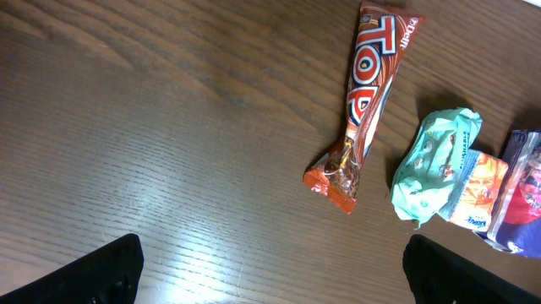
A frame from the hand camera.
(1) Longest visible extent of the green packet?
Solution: 109 millimeters
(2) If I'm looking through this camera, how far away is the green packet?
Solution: 242 millimeters
